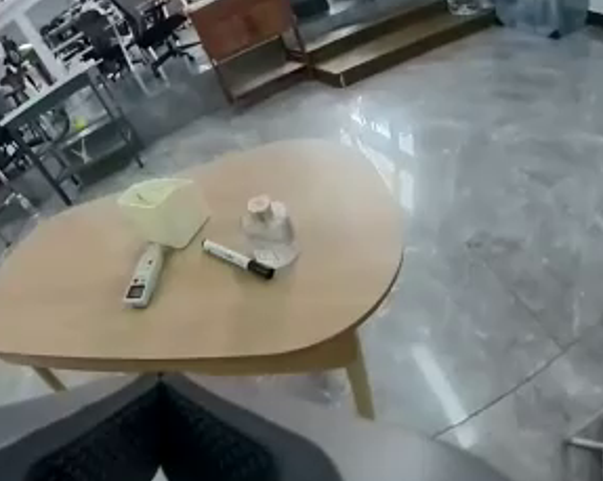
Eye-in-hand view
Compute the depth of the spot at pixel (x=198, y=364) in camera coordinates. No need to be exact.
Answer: 39cm.
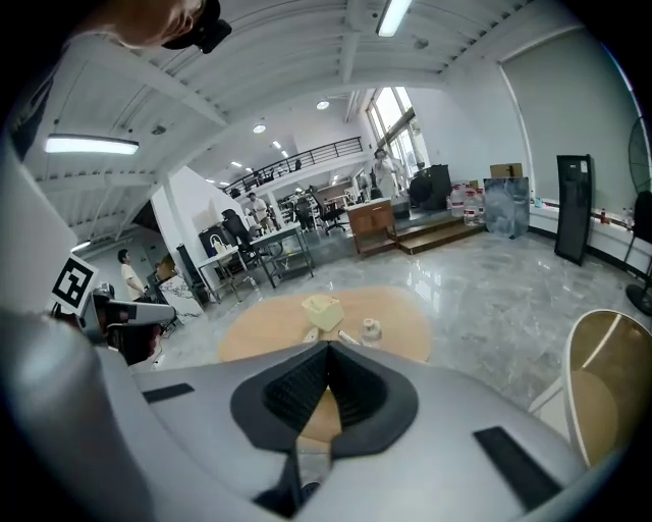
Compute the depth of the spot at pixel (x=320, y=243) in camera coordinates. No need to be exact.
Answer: 269cm.
